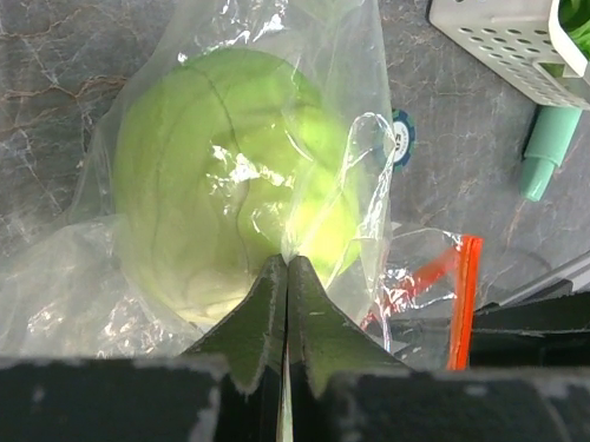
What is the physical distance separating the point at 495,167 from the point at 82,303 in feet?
1.148

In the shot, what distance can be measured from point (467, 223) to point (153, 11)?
30.7 centimetres

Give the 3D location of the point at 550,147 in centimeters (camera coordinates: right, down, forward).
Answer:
(22.2, -6.4, 43.9)

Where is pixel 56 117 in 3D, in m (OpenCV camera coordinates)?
(-0.089, -0.039, 0.187)

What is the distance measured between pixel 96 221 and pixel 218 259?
83 millimetres

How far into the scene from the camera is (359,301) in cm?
15.9

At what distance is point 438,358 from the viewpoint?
0.835 ft

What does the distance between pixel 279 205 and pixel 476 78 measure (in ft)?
0.953

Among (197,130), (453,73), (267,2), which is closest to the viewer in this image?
(197,130)

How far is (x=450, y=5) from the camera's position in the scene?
305 mm

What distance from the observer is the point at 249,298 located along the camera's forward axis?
11.0 cm

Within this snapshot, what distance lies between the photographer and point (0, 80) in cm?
17.2

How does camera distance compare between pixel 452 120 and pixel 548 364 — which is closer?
pixel 548 364

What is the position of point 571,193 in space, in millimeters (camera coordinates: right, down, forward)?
(312, -31, 571)

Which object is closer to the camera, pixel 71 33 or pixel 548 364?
pixel 71 33

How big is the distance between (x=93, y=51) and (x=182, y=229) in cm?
8.9

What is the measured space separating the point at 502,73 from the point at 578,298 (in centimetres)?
20.6

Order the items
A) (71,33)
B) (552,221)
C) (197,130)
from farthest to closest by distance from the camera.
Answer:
(552,221) > (71,33) > (197,130)

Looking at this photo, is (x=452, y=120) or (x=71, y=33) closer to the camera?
(x=71, y=33)

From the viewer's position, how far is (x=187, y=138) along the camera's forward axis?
148 mm

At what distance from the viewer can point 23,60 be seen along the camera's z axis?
6.89 inches

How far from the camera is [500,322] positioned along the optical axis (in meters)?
0.261

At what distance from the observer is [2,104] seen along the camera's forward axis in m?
0.174
